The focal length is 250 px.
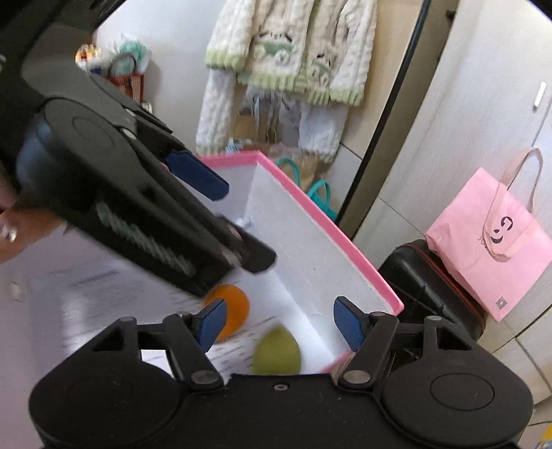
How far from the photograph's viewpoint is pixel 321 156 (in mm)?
1043

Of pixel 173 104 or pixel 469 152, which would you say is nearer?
pixel 469 152

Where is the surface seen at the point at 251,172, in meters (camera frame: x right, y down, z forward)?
(-0.031, -0.078, 0.268)

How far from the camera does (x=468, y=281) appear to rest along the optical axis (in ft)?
1.65

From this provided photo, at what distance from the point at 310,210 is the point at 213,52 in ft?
2.20

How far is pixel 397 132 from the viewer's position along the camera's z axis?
2.931ft

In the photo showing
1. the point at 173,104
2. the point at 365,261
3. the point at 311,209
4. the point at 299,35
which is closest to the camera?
the point at 365,261

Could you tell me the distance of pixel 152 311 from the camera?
0.723 feet

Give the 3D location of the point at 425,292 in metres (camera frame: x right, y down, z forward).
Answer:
(0.362, 0.115, 0.558)

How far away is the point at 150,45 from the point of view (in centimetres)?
82.8

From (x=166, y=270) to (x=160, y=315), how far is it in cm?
17.4

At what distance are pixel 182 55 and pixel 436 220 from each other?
51.35 inches

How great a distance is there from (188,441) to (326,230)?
18.6 cm

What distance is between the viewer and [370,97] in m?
0.82

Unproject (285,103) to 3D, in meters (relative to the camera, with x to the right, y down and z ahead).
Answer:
(0.028, -0.686, 1.109)

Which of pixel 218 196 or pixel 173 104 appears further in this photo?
pixel 173 104

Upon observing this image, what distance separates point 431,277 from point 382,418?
648mm

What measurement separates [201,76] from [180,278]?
140.1 centimetres

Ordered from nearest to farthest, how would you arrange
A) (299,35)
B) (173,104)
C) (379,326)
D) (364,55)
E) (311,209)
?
1. (379,326)
2. (311,209)
3. (299,35)
4. (364,55)
5. (173,104)

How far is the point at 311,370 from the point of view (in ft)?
0.73

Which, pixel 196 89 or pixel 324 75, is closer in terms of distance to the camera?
pixel 324 75

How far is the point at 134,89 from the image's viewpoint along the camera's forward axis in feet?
2.80

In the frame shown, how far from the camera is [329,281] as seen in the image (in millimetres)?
216
